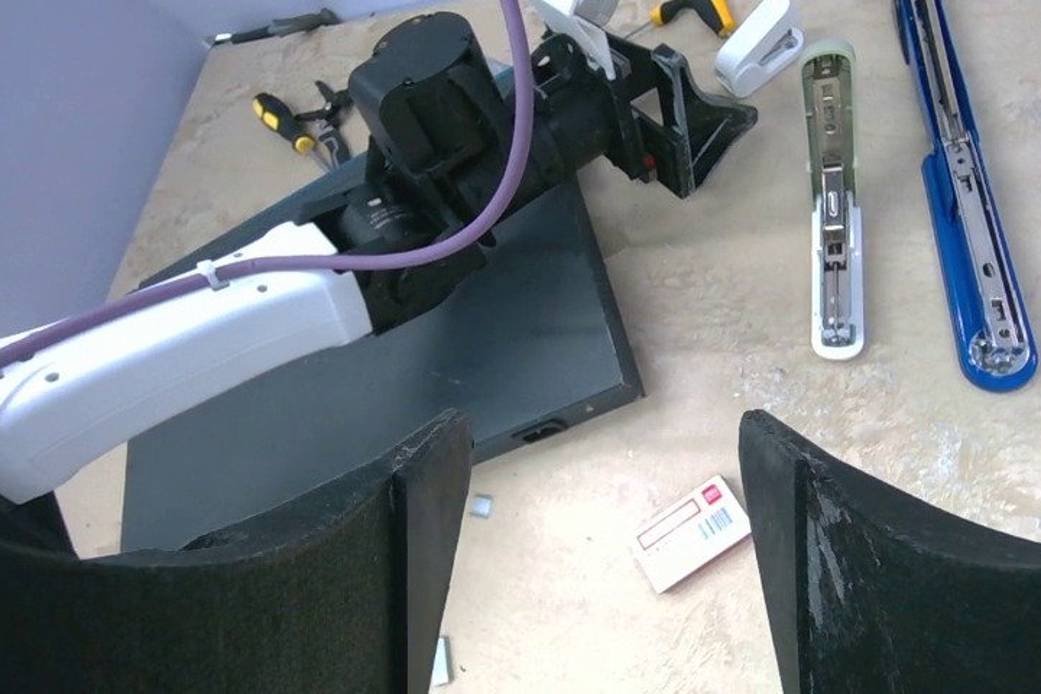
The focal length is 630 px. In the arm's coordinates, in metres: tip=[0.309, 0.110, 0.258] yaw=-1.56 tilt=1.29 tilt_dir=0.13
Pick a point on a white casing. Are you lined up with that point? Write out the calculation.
White casing: pixel (138, 369)
Going straight down, the gripper lands at: (775, 527)
Offset right in the picture ≈ -0.252 m
Offset up in the picture ≈ 0.062 m
Picture right, in the arm's axes = (cos(yaw), sin(yaw)) = (cos(-1.56), sin(-1.56)) = (0.011, -1.000)
Picture up, in the arm's axes = (-sin(yaw), cos(yaw)) = (1.000, 0.011)
Move = offset right × picture right + offset up × picture up = -0.252 × (0.011, -1.000) + 0.062 × (1.000, 0.011) = (0.059, 0.253) m
Goal = tip + move = (0.309, 0.110) + (0.059, 0.253) = (0.368, 0.363) m
Length of the move = √(0.059² + 0.253²) = 0.260 m
Lined up (within 0.02 m)? 0.260 ≥ 0.02, so no
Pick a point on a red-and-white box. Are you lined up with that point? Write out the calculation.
Red-and-white box: pixel (700, 528)
Going straight down, the gripper lands at: (775, 527)
Offset right in the picture ≈ -0.041 m
Offset up in the picture ≈ -0.001 m
Picture right, in the arm's axes = (cos(yaw), sin(yaw)) = (cos(-1.56), sin(-1.56)) = (0.011, -1.000)
Picture up, in the arm's axes = (-sin(yaw), cos(yaw)) = (1.000, 0.011)
Move = offset right × picture right + offset up × picture up = -0.041 × (0.011, -1.000) + (-0.001) × (1.000, 0.011) = (-0.001, 0.041) m
Goal = tip + move = (0.309, 0.110) + (-0.001, 0.041) = (0.308, 0.151) m
Length of the move = √((-0.001)² + 0.041²) = 0.041 m
Lined up (within 0.02 m)? 0.041 ≥ 0.02, so no
